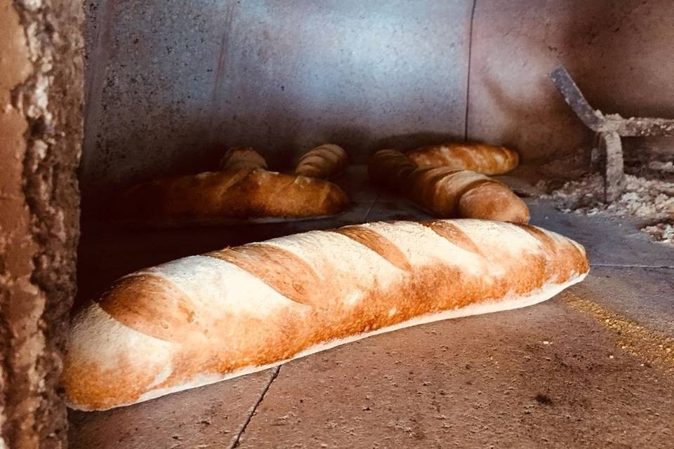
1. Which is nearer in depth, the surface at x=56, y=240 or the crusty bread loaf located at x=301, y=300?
the surface at x=56, y=240
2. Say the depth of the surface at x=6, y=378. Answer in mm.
~450mm
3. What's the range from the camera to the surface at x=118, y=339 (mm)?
~554mm
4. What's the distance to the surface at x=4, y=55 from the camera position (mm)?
~432mm
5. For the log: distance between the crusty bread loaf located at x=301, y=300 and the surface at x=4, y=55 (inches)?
~11.1in
